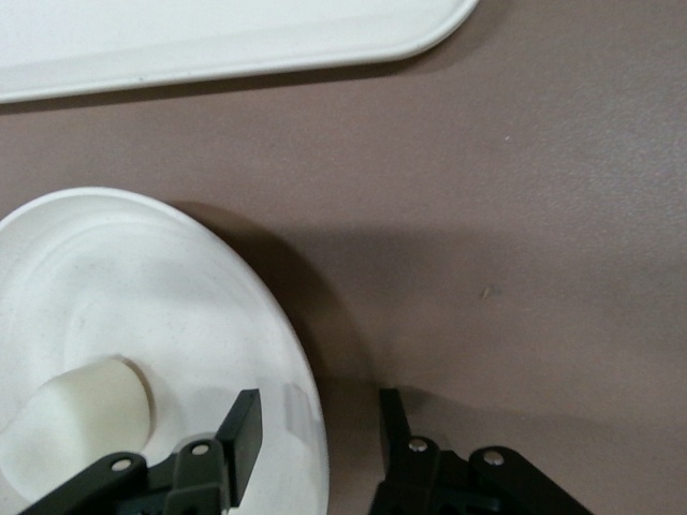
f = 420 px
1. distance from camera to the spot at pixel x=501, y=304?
Roughly 14.4cm
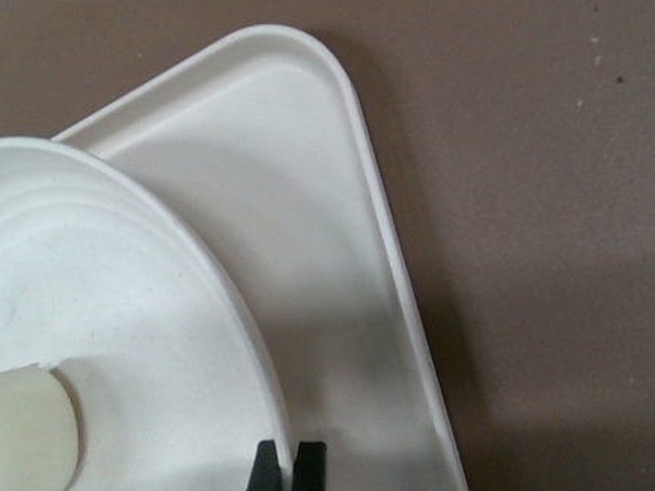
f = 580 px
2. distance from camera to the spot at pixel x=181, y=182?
Roughly 20.1cm
